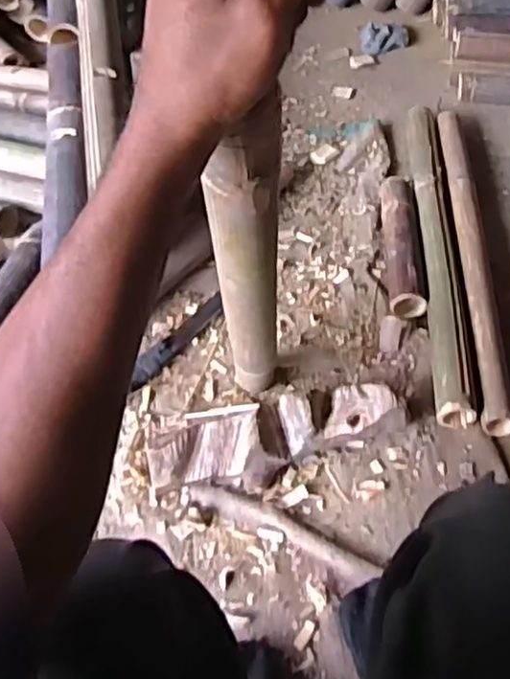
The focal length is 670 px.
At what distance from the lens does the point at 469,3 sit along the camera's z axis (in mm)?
1363

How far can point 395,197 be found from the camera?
109.9 cm

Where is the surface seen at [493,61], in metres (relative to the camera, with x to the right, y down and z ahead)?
(0.480, -0.561, 1.245)

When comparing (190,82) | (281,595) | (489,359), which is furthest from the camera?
(489,359)

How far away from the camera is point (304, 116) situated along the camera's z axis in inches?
51.49

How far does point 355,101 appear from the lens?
1.322 m

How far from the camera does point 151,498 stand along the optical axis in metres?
0.902

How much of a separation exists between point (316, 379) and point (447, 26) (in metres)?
0.941

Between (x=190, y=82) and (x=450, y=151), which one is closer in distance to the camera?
(x=190, y=82)

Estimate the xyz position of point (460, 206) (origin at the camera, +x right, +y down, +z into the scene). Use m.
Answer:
(0.350, -0.225, 1.090)

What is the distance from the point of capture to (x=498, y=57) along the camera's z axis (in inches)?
48.84

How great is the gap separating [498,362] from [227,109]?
0.725 metres

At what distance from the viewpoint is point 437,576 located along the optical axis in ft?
1.310

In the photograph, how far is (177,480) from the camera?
0.871 meters

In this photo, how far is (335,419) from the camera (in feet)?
2.939

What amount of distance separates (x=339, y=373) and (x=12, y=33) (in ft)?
3.358

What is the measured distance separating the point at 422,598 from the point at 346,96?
113.2 cm

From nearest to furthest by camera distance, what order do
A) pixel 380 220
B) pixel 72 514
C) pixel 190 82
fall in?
1. pixel 190 82
2. pixel 72 514
3. pixel 380 220

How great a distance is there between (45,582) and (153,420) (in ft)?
2.014

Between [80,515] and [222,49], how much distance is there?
0.753 feet

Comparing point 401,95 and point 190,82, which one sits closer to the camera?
point 190,82

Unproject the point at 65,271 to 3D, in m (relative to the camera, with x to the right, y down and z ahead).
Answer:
(-0.082, -0.032, 0.318)

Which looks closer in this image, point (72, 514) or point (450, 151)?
point (72, 514)
